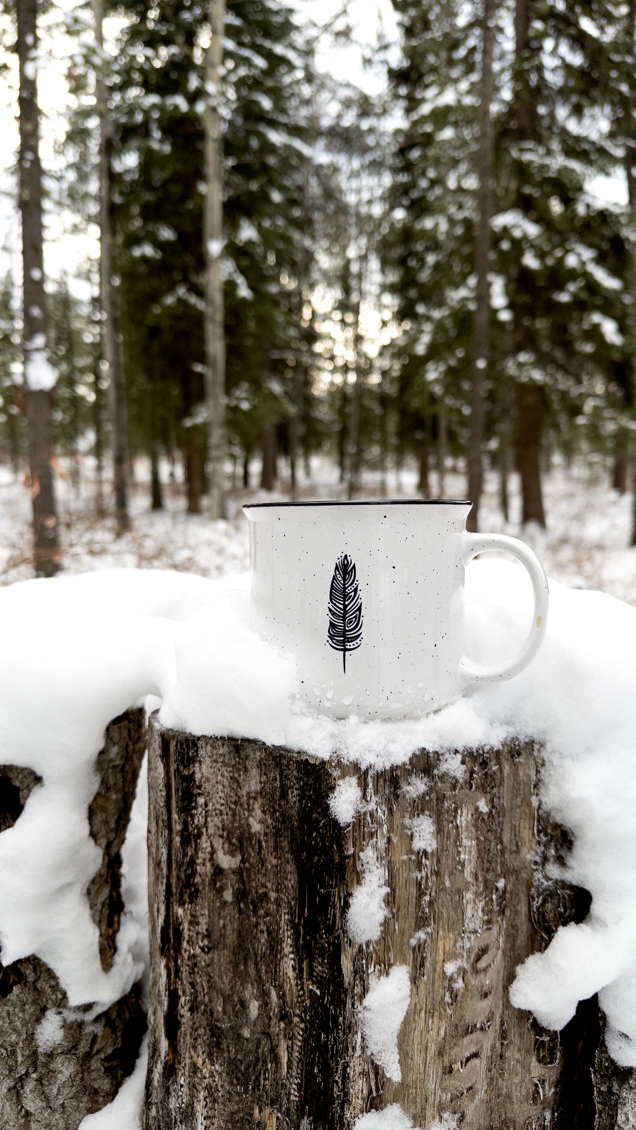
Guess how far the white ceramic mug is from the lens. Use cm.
about 26.8 centimetres
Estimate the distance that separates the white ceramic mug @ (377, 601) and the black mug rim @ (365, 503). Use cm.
about 3.8 centimetres
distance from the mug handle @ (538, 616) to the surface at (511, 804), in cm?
about 8.6 centimetres
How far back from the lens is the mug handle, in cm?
about 27.9 centimetres
